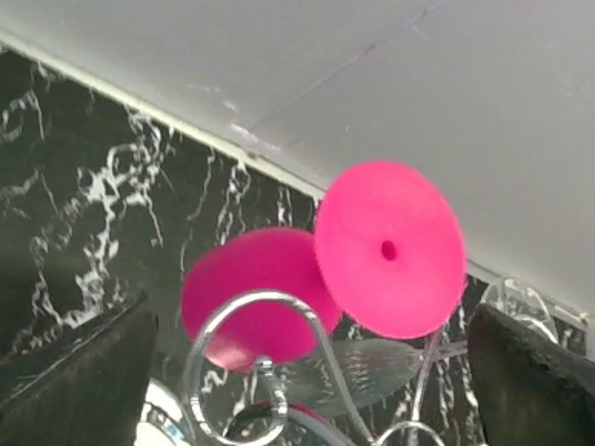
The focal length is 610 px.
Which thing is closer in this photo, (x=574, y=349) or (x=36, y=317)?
(x=36, y=317)

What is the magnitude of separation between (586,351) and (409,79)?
2.385 ft

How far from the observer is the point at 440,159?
661 millimetres

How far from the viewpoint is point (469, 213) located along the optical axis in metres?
0.765

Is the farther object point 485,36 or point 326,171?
point 326,171

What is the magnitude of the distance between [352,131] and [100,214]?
0.265 m

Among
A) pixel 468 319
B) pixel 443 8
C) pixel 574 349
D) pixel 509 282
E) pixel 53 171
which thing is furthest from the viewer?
pixel 574 349

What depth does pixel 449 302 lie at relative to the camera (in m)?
0.252

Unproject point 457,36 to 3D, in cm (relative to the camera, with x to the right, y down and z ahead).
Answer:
(13.3, -15.5, 50.0)

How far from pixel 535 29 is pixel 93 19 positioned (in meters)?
0.369

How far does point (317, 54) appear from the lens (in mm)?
538

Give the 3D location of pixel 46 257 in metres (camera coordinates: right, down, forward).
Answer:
(-0.203, 0.028, 0.494)

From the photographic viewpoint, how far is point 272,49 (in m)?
0.536

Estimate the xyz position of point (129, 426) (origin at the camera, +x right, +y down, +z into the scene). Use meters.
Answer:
(-0.037, 0.045, 0.133)

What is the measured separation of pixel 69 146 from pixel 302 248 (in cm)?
31.5

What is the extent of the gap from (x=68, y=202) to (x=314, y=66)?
246 millimetres

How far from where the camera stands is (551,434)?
94 millimetres

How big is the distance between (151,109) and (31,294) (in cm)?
21.4

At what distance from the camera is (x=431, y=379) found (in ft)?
2.457

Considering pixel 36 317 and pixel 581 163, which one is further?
pixel 581 163

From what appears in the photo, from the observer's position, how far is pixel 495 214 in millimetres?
763

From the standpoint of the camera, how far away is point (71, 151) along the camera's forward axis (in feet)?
1.740

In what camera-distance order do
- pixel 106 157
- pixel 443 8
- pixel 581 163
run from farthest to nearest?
pixel 581 163
pixel 106 157
pixel 443 8
